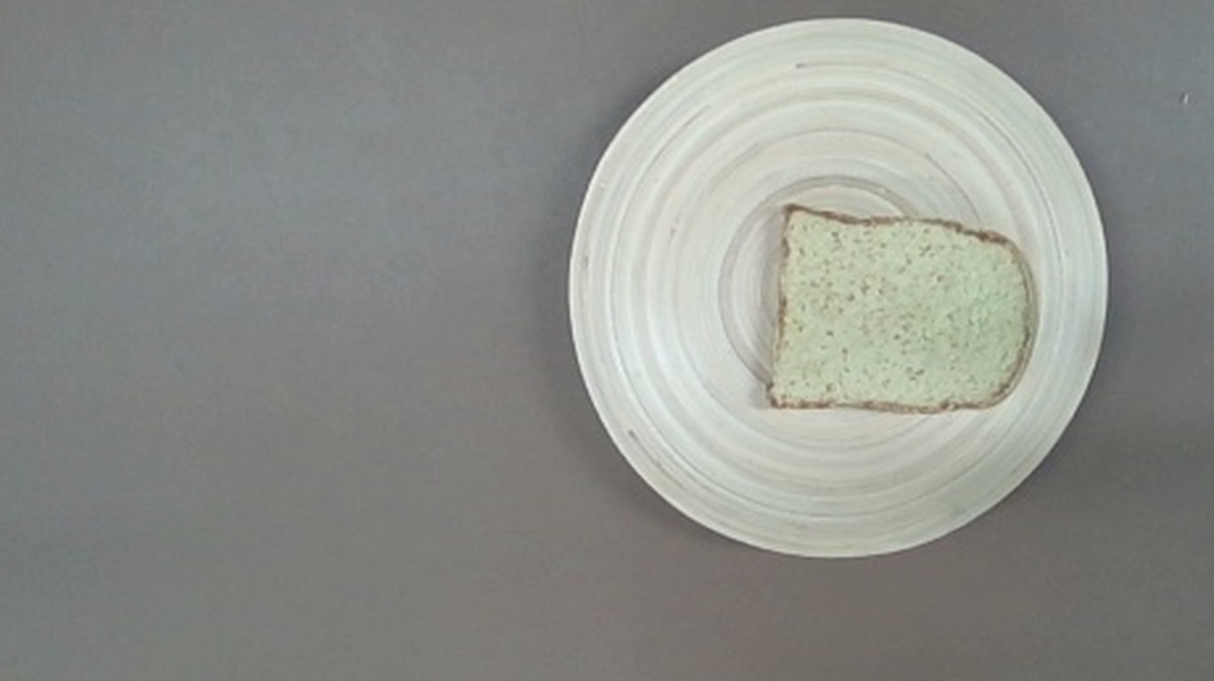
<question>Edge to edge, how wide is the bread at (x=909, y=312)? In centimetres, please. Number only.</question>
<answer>14.2</answer>
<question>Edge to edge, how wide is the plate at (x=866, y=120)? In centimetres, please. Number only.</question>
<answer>30.1</answer>
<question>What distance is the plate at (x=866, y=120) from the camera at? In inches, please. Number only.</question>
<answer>22.6</answer>
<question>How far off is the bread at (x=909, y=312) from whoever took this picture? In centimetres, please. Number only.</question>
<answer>57.7</answer>
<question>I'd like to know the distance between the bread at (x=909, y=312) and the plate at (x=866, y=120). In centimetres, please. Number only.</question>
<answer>11.1</answer>
